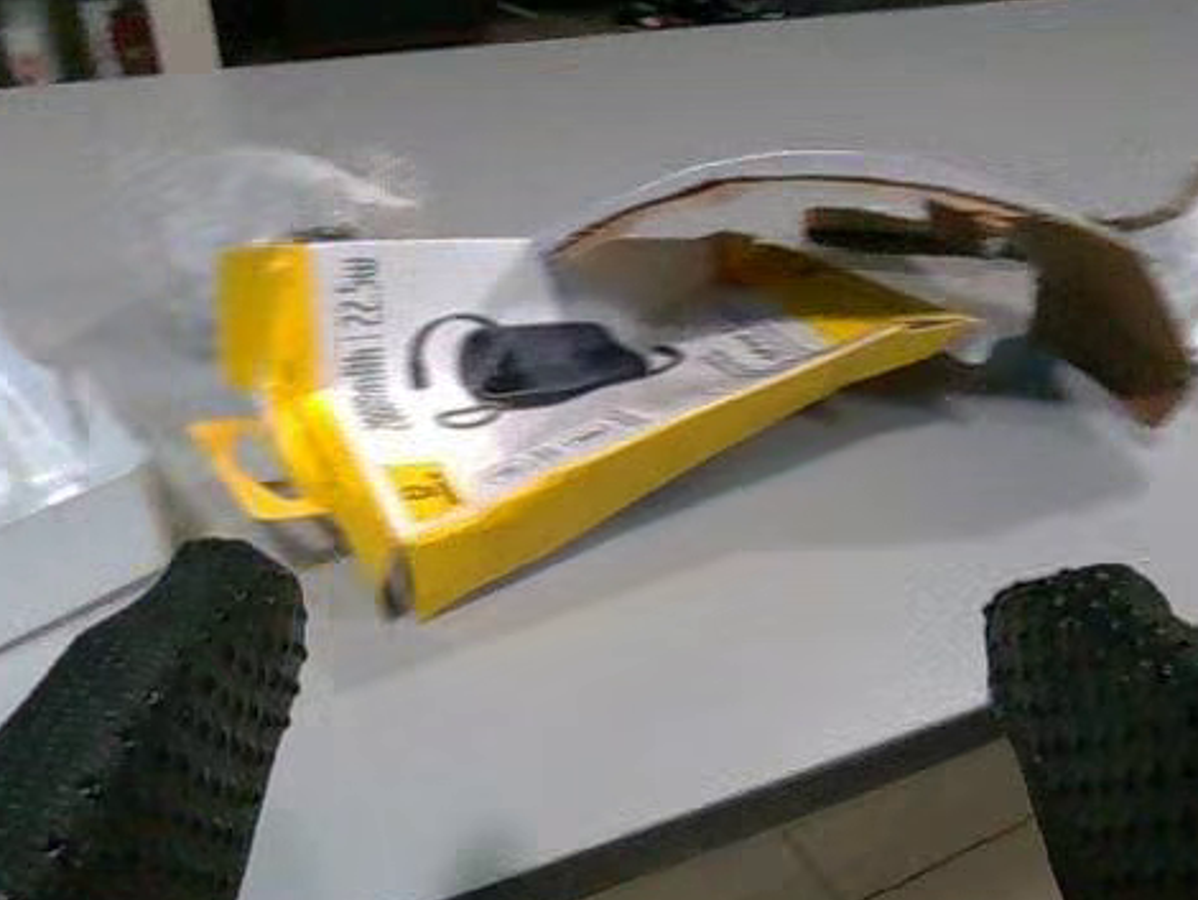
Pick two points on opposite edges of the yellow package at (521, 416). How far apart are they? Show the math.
Physical size ≈ 17.0 cm
Endpoints: (200, 441), (830, 394)
Apparent size = √((830 - 200)² + (441 - 394)²) = 632 px
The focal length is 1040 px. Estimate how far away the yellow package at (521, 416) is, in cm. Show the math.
Depth = focal length × physical size / apparent size = 1040 × 17.0 / 632 = 28.0 cm
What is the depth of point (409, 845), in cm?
20.3
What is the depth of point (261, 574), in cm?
9.1
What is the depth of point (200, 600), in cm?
8.5
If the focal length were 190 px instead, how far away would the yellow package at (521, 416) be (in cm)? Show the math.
Depth = focal length × physical size / apparent size = 190 × 17.0 / 632 = 5.1 cm
